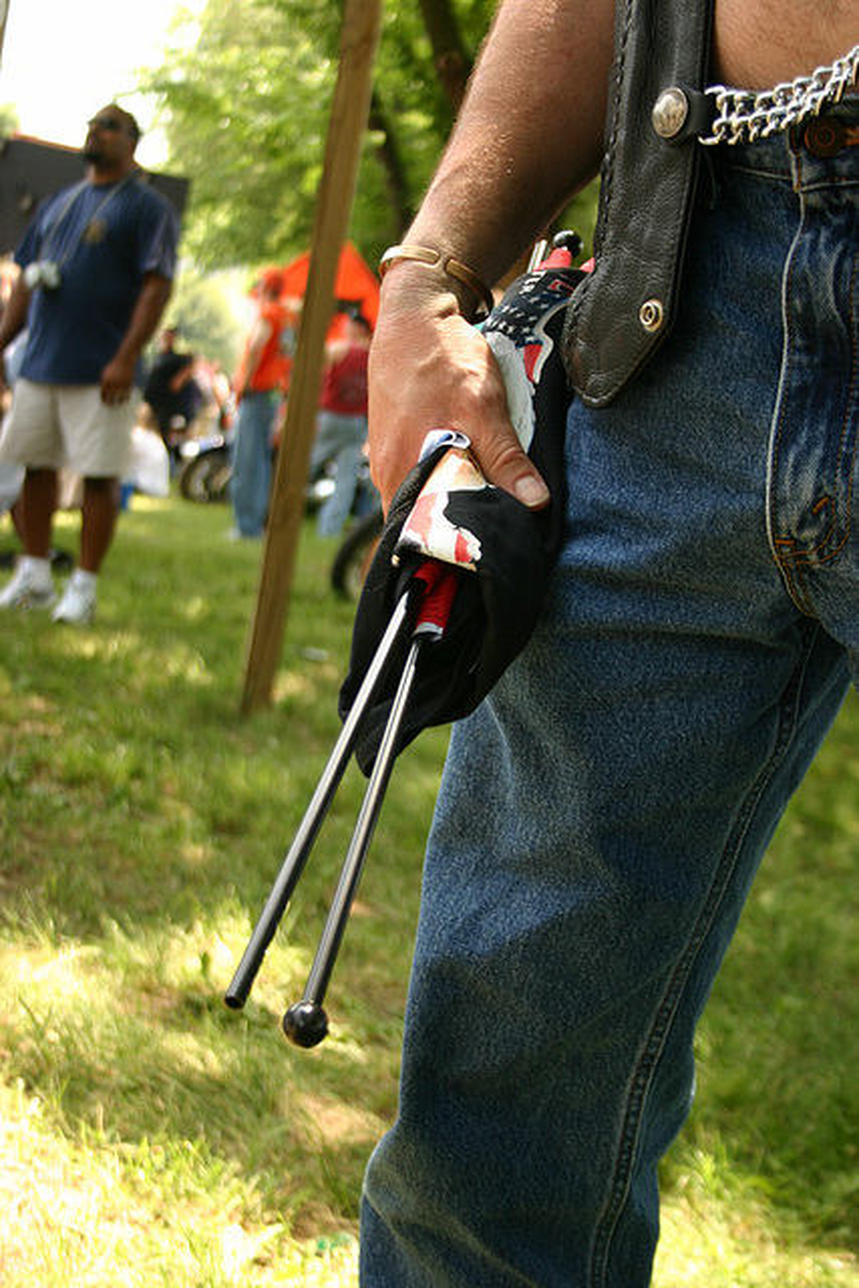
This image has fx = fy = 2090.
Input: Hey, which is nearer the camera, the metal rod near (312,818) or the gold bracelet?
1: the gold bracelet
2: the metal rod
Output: 2: the metal rod
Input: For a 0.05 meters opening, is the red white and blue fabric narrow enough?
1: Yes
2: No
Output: 2: No
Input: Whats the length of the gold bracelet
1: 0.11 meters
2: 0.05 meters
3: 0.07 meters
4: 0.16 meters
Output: 3: 0.07 meters
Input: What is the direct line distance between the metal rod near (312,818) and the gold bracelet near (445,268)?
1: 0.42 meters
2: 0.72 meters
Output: 1: 0.42 meters
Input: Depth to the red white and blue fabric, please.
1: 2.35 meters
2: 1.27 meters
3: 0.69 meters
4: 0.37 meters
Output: 2: 1.27 meters
